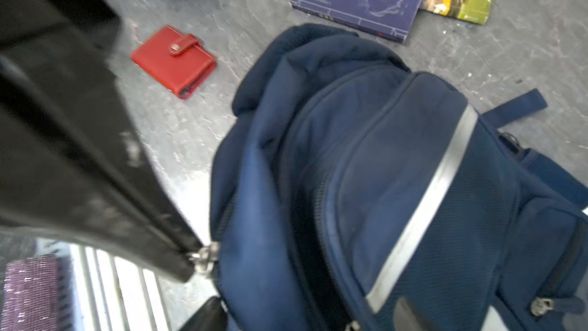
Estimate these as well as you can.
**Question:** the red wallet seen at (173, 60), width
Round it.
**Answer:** Somewhere near 10 centimetres.

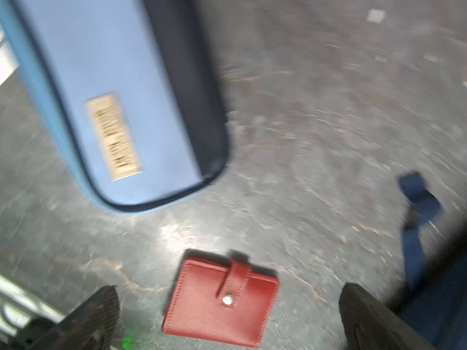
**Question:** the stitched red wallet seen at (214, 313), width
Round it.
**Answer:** Somewhere near 11 centimetres.

